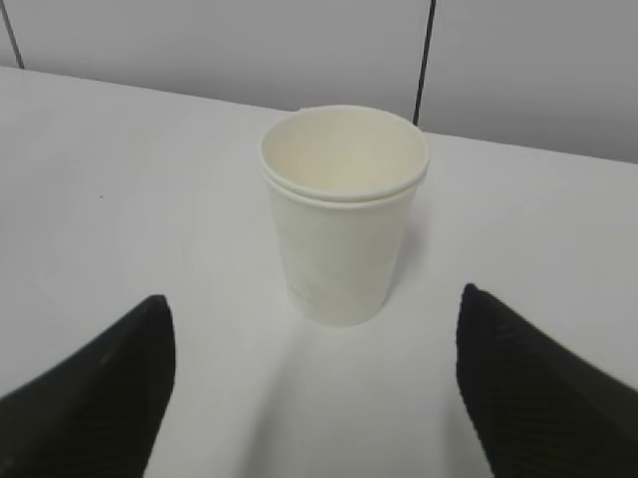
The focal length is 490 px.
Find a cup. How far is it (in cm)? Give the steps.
Position in the image: (344, 168)
Endpoints: (296, 305), (359, 106)
Apparent size = sqrt((359 - 296)^2 + (305 - 106)^2) = 209 px
Real size ≈ 10.2 cm
Distance from the camera = focal length * real size / apparent size = 490 * 10.2 / 209 = 23.9 cm
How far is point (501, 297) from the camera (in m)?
0.256
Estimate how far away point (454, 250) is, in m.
0.285
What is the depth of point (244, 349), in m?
0.230
